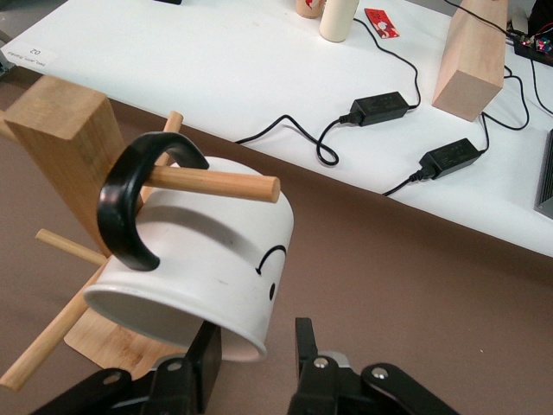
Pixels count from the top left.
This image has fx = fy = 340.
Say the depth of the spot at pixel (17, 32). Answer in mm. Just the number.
651

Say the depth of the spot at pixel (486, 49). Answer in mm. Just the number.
696

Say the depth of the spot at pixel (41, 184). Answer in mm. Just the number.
465

